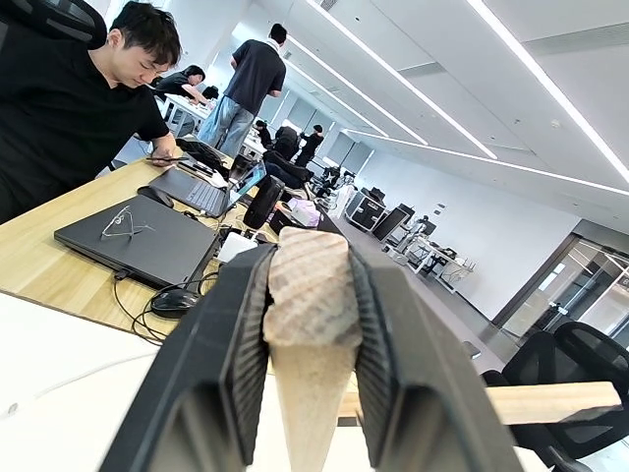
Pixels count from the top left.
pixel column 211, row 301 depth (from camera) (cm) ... 6.4
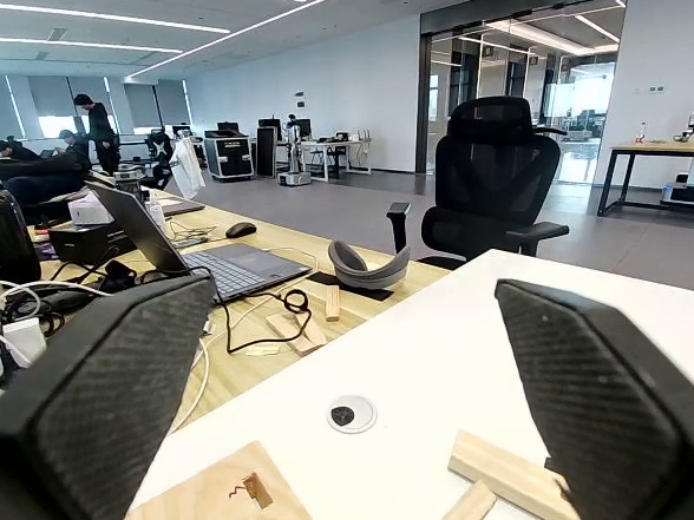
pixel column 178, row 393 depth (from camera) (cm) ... 7.8
